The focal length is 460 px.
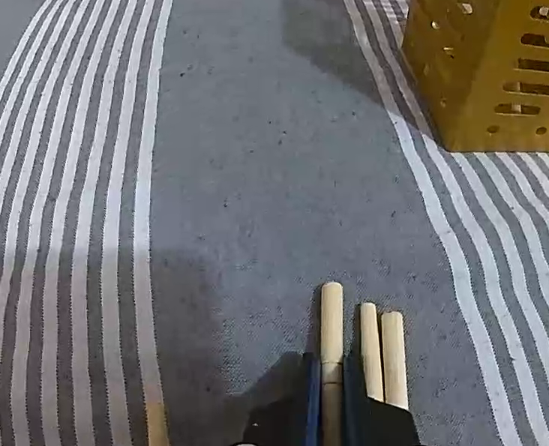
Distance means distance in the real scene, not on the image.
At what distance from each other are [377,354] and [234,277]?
0.05 metres

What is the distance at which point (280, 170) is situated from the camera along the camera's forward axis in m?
0.16

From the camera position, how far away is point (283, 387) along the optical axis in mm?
116

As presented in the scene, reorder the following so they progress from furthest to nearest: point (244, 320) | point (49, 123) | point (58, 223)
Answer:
point (49, 123), point (58, 223), point (244, 320)

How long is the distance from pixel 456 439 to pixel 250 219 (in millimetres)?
90

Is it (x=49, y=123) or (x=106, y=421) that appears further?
(x=49, y=123)

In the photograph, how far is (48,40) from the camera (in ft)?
0.71

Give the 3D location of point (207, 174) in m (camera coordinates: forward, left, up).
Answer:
(0.158, 0.023, 0.017)

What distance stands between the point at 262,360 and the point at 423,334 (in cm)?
4.6

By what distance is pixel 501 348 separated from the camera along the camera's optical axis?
12.0 centimetres

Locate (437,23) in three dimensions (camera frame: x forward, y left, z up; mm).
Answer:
(161, -61, 79)

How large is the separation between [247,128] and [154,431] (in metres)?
0.11

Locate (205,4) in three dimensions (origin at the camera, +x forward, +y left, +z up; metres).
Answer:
(0.224, 0.038, 0.115)

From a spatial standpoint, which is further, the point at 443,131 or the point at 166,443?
the point at 443,131

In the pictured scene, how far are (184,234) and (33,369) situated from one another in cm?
6.4

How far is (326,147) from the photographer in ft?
0.54

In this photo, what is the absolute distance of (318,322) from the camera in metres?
0.13

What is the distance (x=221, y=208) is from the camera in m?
0.15

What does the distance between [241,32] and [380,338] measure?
0.16m

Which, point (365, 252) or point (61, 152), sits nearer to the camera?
point (365, 252)

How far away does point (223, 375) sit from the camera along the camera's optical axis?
0.12 metres

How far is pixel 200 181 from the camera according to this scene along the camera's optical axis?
6.16 inches

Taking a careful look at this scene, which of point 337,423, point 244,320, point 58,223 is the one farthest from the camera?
point 58,223
